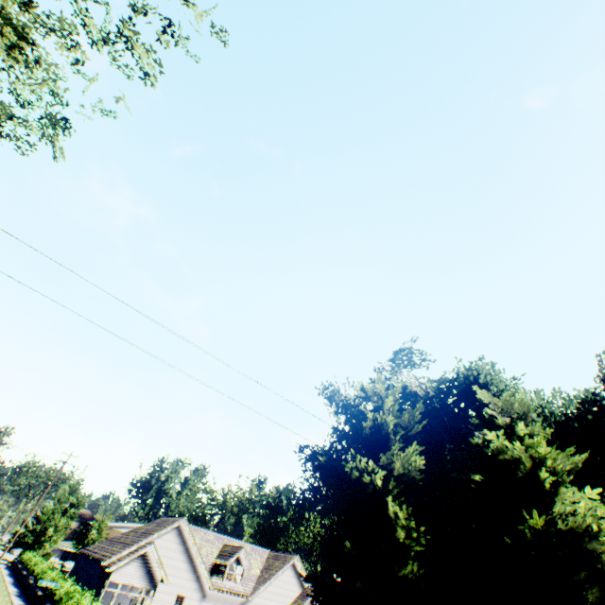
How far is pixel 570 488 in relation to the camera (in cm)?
594

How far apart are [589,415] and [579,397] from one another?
0.73 metres

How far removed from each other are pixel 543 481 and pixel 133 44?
56.3 feet

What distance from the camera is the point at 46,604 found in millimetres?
20719

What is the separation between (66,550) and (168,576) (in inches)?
2161

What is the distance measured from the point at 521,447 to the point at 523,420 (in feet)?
4.69

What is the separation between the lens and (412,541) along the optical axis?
23.8 ft

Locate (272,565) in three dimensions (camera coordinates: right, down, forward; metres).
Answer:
(-3.44, 30.43, 34.97)

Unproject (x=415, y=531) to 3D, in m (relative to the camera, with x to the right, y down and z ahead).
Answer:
(2.83, 5.75, 7.59)

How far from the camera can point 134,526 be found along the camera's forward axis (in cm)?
6275

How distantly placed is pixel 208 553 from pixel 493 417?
37581 millimetres

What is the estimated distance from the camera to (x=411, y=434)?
401 inches

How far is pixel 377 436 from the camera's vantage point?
9.84 m

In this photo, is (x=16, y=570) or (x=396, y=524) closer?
(x=396, y=524)

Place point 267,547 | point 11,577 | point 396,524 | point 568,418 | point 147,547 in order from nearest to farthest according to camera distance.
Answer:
point 396,524 < point 568,418 < point 147,547 < point 11,577 < point 267,547

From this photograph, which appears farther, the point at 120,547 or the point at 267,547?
the point at 267,547

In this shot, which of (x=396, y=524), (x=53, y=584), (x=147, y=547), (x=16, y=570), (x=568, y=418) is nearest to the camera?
(x=396, y=524)

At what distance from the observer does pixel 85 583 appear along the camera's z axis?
25875 mm

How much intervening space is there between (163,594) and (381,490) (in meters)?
30.8

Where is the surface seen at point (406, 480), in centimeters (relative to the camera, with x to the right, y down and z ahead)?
(309, 531, 902)

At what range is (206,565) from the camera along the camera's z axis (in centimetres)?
3078

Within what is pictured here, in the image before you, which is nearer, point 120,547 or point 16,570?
point 120,547

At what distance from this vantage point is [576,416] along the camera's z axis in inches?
389
